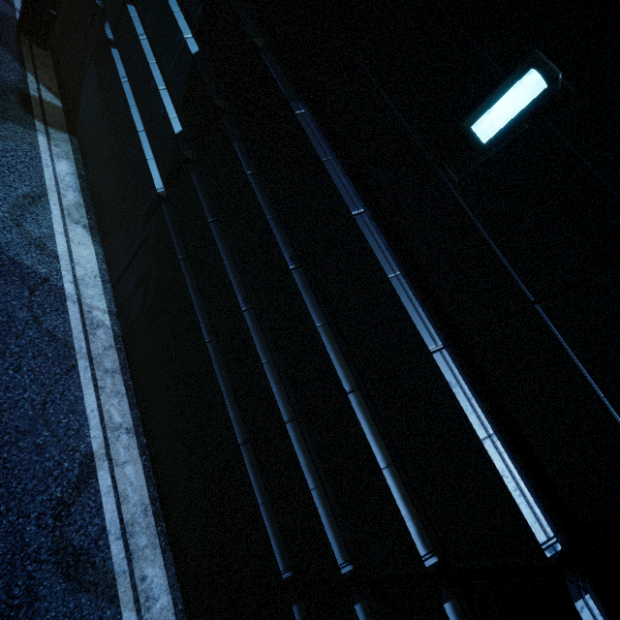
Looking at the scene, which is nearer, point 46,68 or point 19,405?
point 19,405

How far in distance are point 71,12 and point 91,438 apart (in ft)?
39.3

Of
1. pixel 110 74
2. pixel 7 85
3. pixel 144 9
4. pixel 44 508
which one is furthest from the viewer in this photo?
pixel 7 85

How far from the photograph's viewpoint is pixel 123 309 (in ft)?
22.1

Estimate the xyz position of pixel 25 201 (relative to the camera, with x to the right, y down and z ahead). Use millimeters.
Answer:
(-6259, -2378, 6824)

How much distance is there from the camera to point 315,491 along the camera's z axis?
336 centimetres

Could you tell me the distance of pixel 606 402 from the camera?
6.94 feet

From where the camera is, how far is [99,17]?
7.19 metres

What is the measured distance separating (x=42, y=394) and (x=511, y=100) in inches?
294

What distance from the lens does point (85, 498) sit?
5039mm

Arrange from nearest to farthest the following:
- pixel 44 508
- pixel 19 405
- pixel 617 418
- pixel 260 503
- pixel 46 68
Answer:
pixel 617 418
pixel 260 503
pixel 44 508
pixel 19 405
pixel 46 68

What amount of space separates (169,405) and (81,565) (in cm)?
246

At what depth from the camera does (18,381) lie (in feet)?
17.1

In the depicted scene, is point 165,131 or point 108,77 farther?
point 108,77

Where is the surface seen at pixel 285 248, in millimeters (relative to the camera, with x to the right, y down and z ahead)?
(-292, -727, 3666)

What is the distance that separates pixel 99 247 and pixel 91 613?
22.7ft

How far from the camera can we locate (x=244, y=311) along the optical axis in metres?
4.06

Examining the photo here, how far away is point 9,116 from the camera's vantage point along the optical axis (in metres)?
7.61

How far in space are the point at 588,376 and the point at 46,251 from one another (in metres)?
8.93

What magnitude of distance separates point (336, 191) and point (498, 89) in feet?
4.95

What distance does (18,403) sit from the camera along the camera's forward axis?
16.6 feet

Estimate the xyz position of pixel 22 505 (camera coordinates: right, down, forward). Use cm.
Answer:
(-419, 285, 452)

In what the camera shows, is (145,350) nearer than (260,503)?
No
